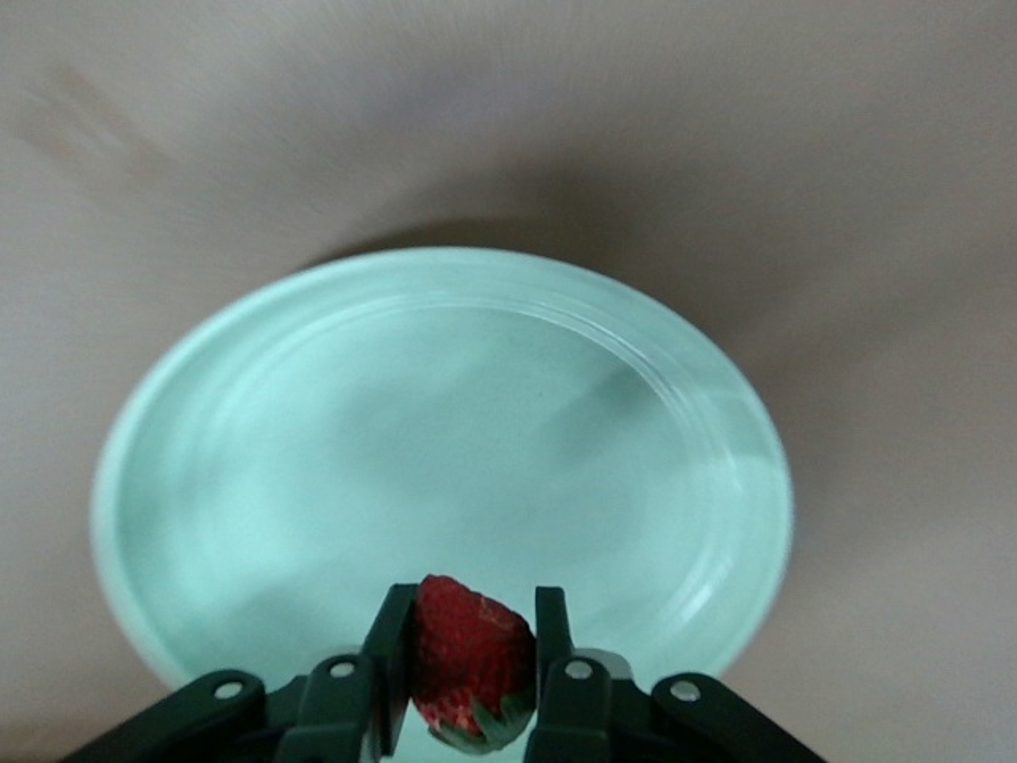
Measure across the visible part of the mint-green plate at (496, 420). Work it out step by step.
Physical size ≈ 18.4 cm
Edges: (101, 466), (787, 469)
Size in the image = √((787 - 101)² + (469 - 466)²) = 686 px
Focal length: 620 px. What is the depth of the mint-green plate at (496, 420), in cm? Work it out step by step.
Distance from the camera = focal length · physical size / size in the image = 620 · 18.4 / 686 = 16.6 cm
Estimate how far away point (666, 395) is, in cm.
17.7
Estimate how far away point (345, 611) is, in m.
0.213
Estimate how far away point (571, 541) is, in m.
0.206
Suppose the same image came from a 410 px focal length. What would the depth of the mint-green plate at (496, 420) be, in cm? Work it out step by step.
Distance from the camera = focal length · physical size / size in the image = 410 · 18.4 / 686 = 11.0 cm
